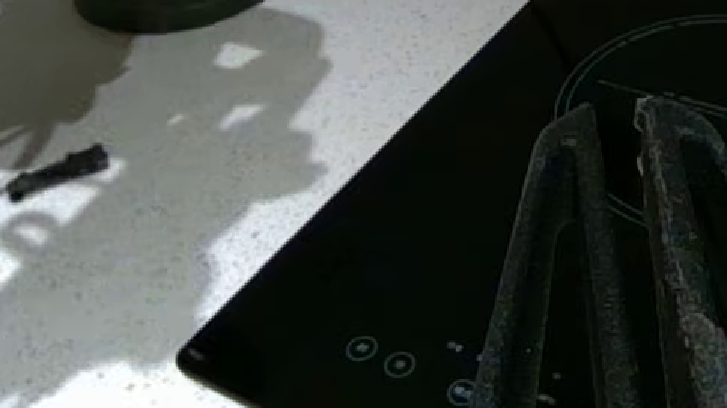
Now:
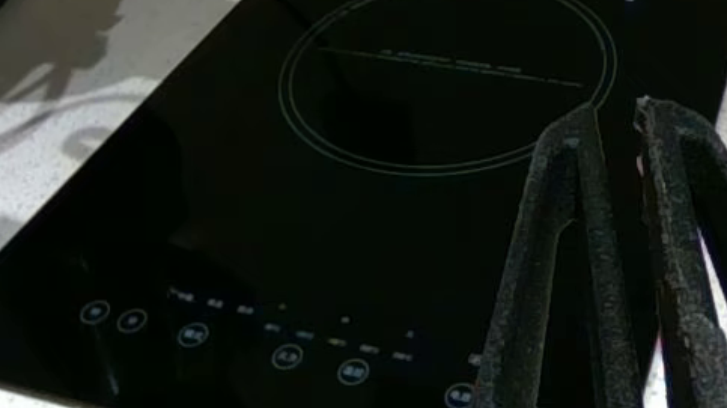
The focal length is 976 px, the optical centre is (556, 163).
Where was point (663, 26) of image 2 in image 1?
out of view
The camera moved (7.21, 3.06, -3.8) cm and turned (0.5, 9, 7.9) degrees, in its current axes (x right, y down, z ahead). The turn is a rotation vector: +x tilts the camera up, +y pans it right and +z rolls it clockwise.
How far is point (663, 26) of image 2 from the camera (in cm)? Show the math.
Match in image 1: out of view, so can't triangulate
Estimated depth ≈ 58.5 cm
